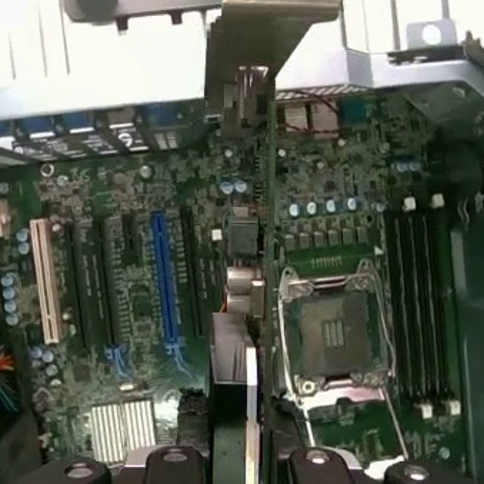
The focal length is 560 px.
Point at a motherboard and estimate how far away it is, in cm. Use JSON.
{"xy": [132, 246], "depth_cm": 39.4}
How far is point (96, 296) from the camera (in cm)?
39.8
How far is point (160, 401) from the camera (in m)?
0.402
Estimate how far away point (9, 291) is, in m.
0.389
